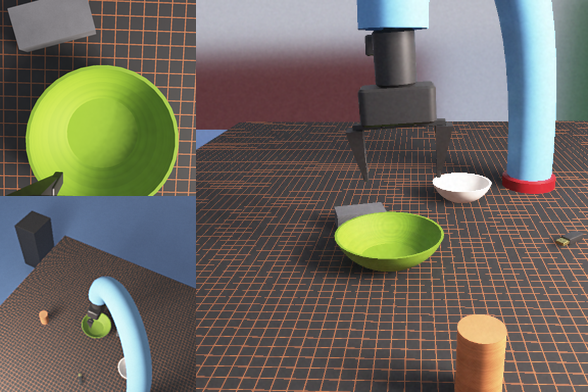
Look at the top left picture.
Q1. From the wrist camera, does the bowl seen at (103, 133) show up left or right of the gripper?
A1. Left

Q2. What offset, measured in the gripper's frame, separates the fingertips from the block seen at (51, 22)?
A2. Left 6.6 cm / up 10.8 cm / forward 7.7 cm

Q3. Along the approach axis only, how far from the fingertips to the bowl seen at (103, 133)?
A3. 10.1 cm

